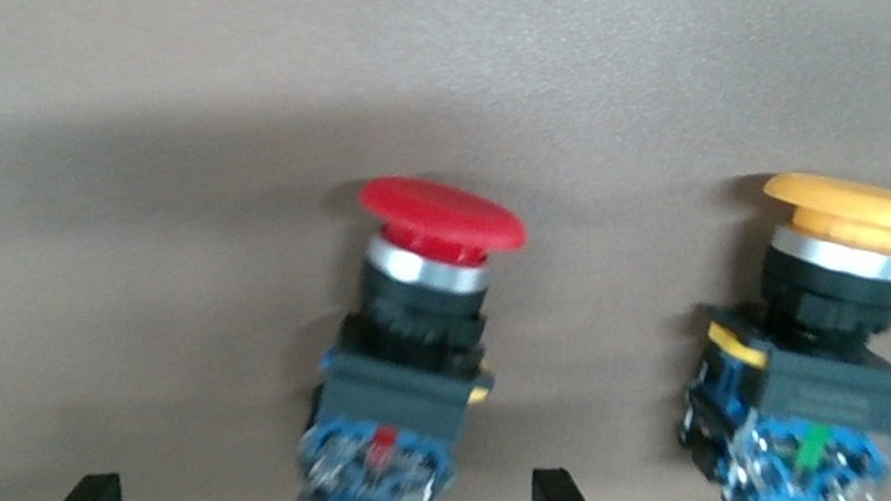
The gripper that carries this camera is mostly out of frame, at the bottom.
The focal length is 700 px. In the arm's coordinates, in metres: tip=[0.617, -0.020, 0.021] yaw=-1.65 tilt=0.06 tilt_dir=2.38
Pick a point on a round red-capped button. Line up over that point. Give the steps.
Round red-capped button: pixel (438, 222)
Spot straight below the gripper: (327, 483)
Gap right in the image ≈ 0.025 m
Gap up in the image ≈ 0.063 m
Image right, in the arm's axes = (cos(yaw), sin(yaw)) = (cos(-1.65), sin(-1.65)) = (-0.079, -0.997)
Image up, in the arm's axes = (-sin(yaw), cos(yaw)) = (0.997, -0.079)
Move = gap right × image right + gap up × image up = 0.025 × (-0.079, -0.997) + 0.063 × (0.997, -0.079) = (0.061, -0.030) m
New position = tip + move = (0.617, -0.020) + (0.061, -0.030) = (0.678, -0.050) m
Distance to move = √(0.061² + (-0.030)²) = 0.068 m
Lined up before the move (within 0.02 m)? 0.068 ≥ 0.02, so no
